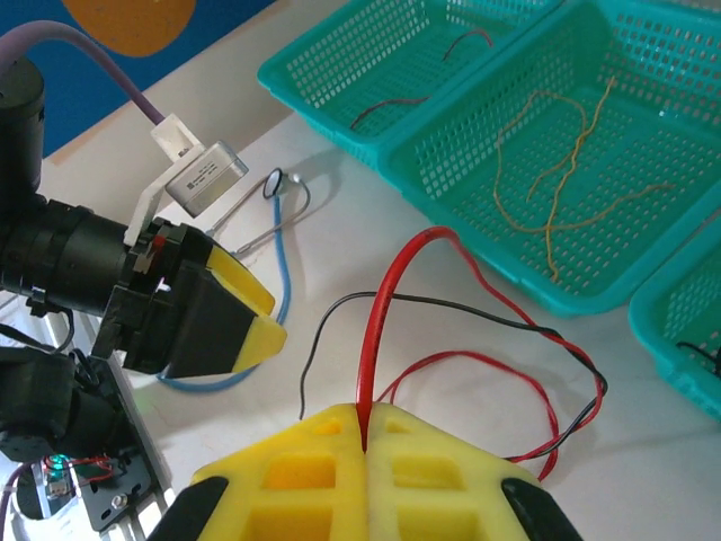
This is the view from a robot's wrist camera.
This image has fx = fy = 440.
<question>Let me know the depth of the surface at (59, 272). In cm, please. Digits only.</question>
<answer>23.1</answer>
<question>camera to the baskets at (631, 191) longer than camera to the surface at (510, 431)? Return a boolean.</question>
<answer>True</answer>
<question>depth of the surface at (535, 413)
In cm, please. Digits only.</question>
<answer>38.3</answer>
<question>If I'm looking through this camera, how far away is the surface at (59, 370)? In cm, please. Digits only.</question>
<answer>40.2</answer>
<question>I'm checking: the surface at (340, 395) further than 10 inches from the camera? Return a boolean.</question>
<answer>True</answer>
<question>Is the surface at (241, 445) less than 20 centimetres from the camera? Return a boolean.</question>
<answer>False</answer>
